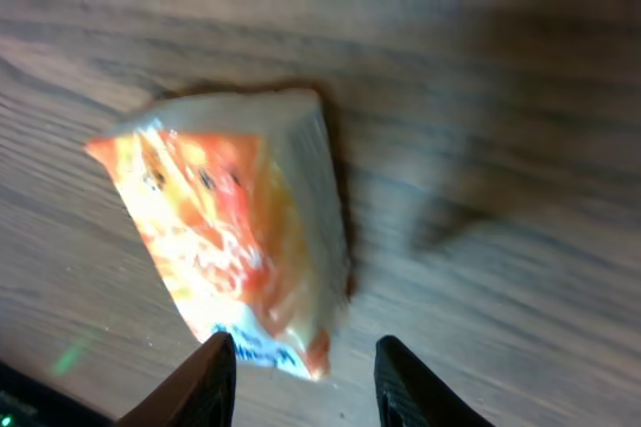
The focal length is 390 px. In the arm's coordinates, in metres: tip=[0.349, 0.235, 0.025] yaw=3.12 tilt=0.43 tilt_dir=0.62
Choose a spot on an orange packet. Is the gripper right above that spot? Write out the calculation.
Orange packet: pixel (215, 161)
Spot straight below the gripper: (312, 344)
Gap right in the picture ~ -0.023 m
Gap up in the picture ~ 0.047 m
Picture right, in the arm's axes = (cos(yaw), sin(yaw)) = (cos(3.12), sin(3.12)) = (-1.000, 0.022)
Picture up, in the arm's axes = (-sin(yaw), cos(yaw)) = (-0.022, -1.000)
Move = gap right * picture right + gap up * picture up = -0.023 * (-1.000, 0.022) + 0.047 * (-0.022, -1.000) = (0.022, -0.048) m
Target = tip + move = (0.349, 0.235) + (0.022, -0.048) = (0.371, 0.187) m
Length of the move = sqrt(0.022**2 + (-0.048)**2) = 0.053 m
Lined up (within 0.02 m)? 0.053 >= 0.02, so no
